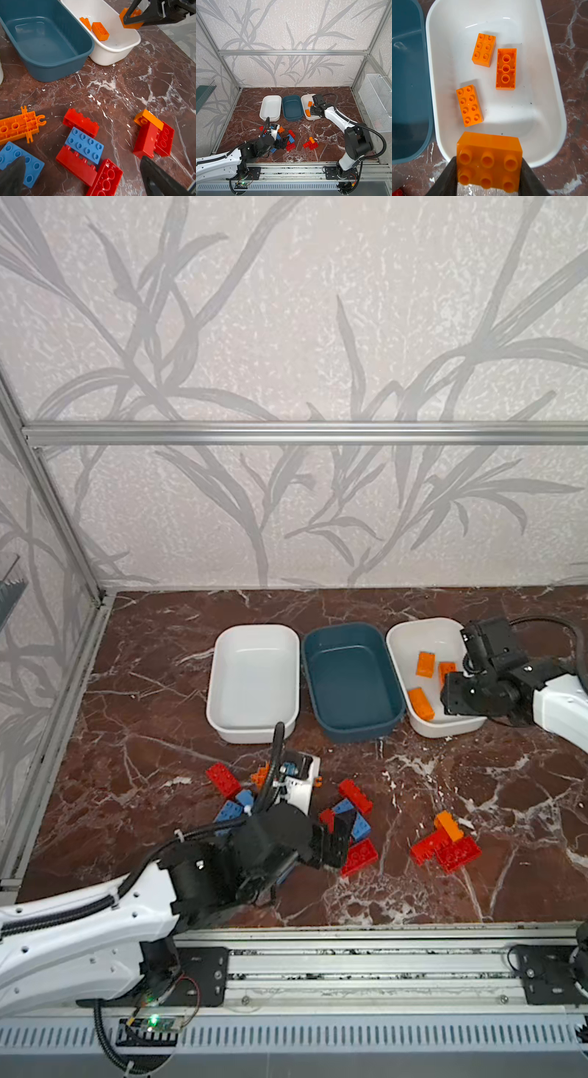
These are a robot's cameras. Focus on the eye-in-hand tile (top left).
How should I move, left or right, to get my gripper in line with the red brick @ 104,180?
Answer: Right, I think.
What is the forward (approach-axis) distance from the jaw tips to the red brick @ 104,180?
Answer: Roughly 4.3 centimetres ahead of the tips.
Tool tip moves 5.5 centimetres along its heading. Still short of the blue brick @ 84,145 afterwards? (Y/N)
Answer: Y.
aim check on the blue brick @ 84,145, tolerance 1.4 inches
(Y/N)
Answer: N.
